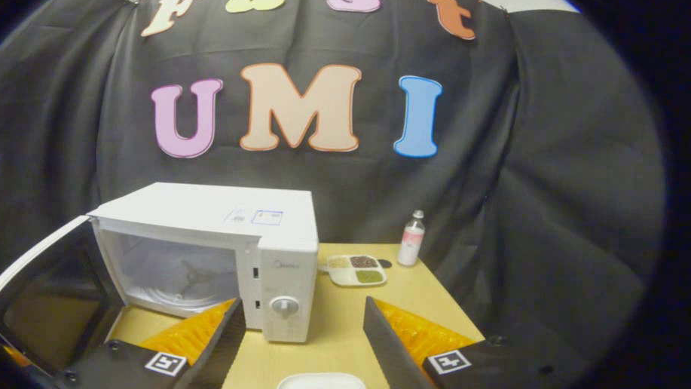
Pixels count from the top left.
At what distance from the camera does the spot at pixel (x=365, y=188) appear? 826 millimeters
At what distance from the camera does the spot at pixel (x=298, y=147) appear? 746 millimeters
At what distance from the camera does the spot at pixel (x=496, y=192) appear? 828 millimeters
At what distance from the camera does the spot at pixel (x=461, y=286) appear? 982 millimeters
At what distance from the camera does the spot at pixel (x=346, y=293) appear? 584 millimeters
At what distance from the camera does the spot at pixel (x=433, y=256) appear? 977 millimeters
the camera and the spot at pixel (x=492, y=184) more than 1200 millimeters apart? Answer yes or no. no
